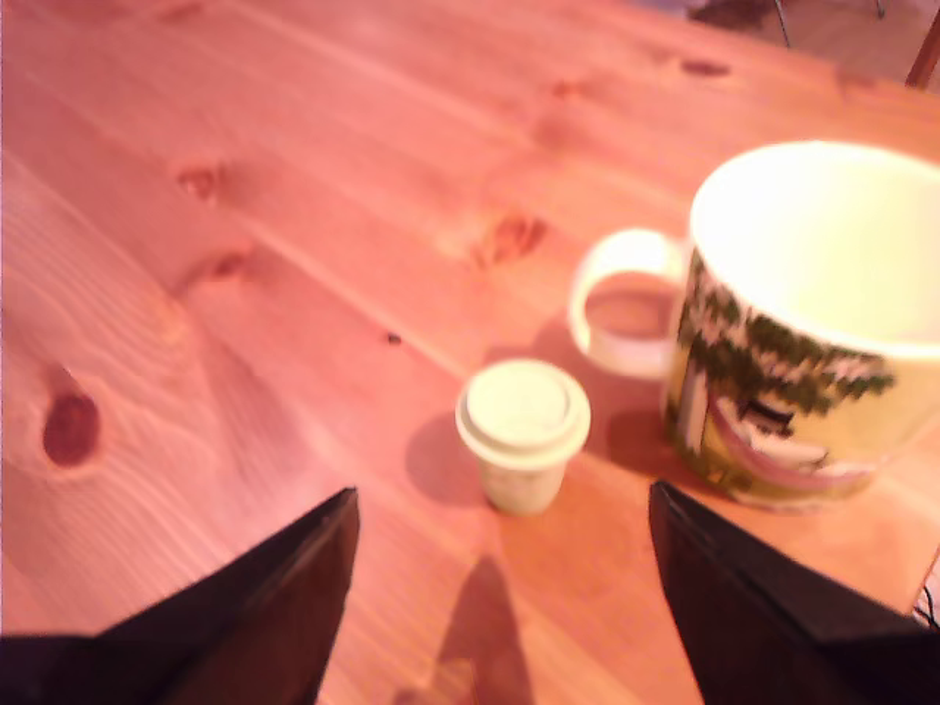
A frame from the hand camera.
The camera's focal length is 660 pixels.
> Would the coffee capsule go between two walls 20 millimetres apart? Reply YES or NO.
NO
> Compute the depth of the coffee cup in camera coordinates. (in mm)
161 millimetres
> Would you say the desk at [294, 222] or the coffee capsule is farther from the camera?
the desk
